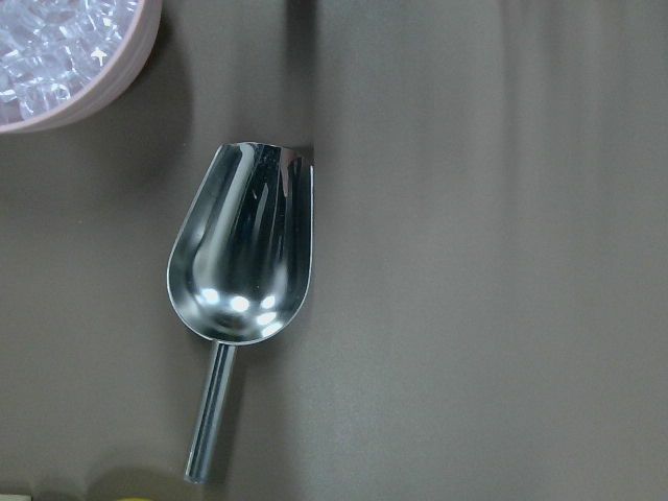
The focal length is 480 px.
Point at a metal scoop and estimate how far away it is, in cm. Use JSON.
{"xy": [242, 260], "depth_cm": 33.5}
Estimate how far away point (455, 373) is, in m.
0.37
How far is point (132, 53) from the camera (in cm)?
28.6
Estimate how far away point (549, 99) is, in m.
0.36
